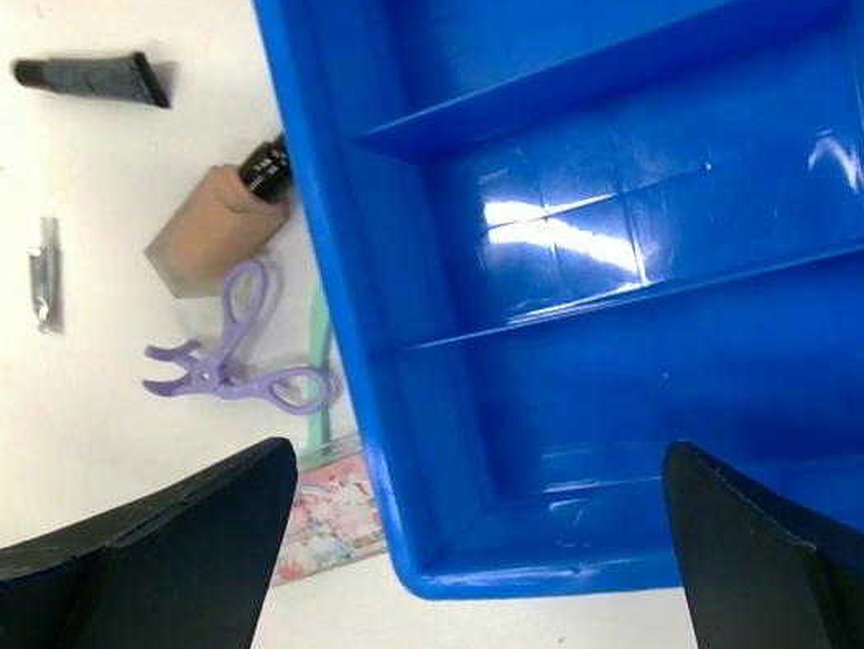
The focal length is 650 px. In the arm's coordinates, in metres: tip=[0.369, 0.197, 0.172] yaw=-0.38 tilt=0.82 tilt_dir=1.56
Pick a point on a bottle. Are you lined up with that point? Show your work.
Bottle: pixel (236, 206)
Going straight down, the gripper lands at: (609, 380)
Gap right in the image ≈ -0.172 m
Gap up in the image ≈ 0.078 m
Image right, in the arm's axes = (cos(yaw), sin(yaw)) = (cos(-0.38), sin(-0.38)) = (0.929, -0.371)
Image up, in the arm's axes = (-sin(yaw), cos(yaw)) = (0.371, 0.929)
Move = gap right · image right + gap up · image up = -0.172 · (0.929, -0.371) + 0.078 · (0.371, 0.929) = (-0.131, 0.136) m
New position = tip + move = (0.369, 0.197) + (-0.131, 0.136) = (0.238, 0.333) m
Length of the move = √((-0.131)² + 0.136²) = 0.189 m
Lined up (within 0.02 m)? 0.189 ≥ 0.02, so no
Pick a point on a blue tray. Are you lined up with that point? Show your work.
Blue tray: pixel (624, 218)
Going straight down, the gripper lands at: (609, 380)
Gap right in the image ≈ 0.005 m
Gap up in the image ≈ 0.069 m
Image right, in the arm's axes = (cos(yaw), sin(yaw)) = (cos(-0.38), sin(-0.38)) = (0.929, -0.371)
Image up, in the arm's axes = (-sin(yaw), cos(yaw)) = (0.371, 0.929)
Move = gap right · image right + gap up · image up = 0.005 · (0.929, -0.371) + 0.069 · (0.371, 0.929) = (0.030, 0.062) m
New position = tip + move = (0.369, 0.197) + (0.030, 0.062) = (0.399, 0.259) m
Length of the move = √(0.030² + 0.062²) = 0.069 m
Lined up (within 0.02 m)? 0.069 ≥ 0.02, so no
